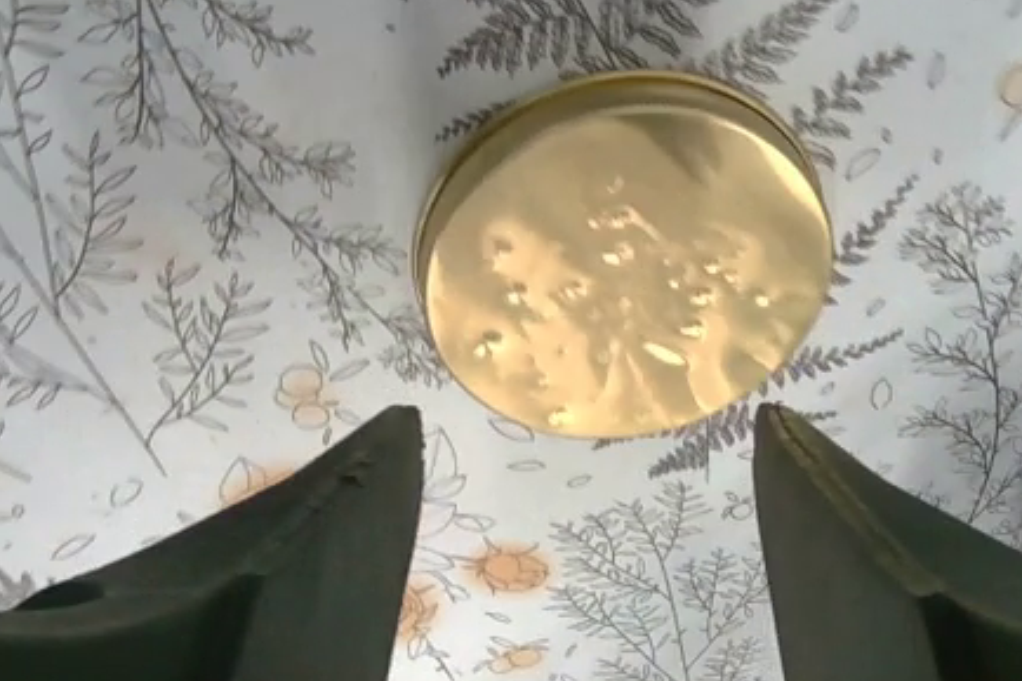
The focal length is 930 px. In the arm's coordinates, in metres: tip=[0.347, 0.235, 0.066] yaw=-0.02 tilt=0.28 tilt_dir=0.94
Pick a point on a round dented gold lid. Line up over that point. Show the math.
Round dented gold lid: pixel (625, 248)
Where the gripper would land: (559, 294)
Gap right in the image ≈ 0.013 m
Gap up in the image ≈ 0.009 m
Image right, in the arm's axes = (cos(yaw), sin(yaw)) = (cos(-0.02), sin(-0.02)) = (1.000, -0.020)
Image up, in the arm's axes = (-sin(yaw), cos(yaw)) = (0.020, 1.000)
Move = gap right · image right + gap up · image up = 0.013 · (1.000, -0.020) + 0.009 · (0.020, 1.000) = (0.013, 0.009) m
Target = tip + move = (0.347, 0.235) + (0.013, 0.009) = (0.360, 0.244) m
Distance to move = √(0.013² + 0.009²) = 0.016 m
Lined up before the move (within 0.02 m)? 0.016 < 0.02, so yes
